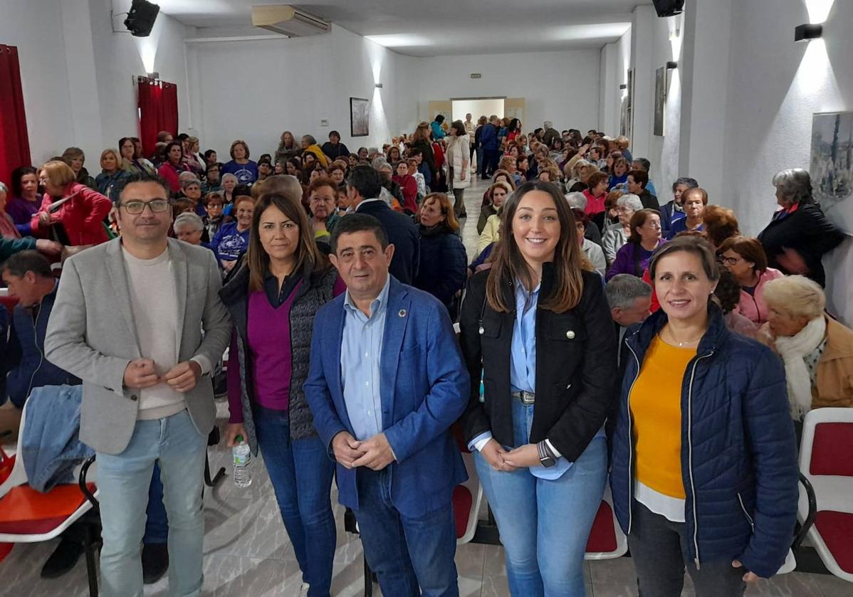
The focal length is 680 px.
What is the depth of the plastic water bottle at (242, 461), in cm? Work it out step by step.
Edge pixels: (241, 435), (242, 488)
Actual size ≈ 27.3 cm
Apparent size = √((242 - 241)² + (488 - 435)²) = 53 px
Distance from the camera = focal length · actual size / apparent size = 680 · 27.3 / 53 = 350.3 cm
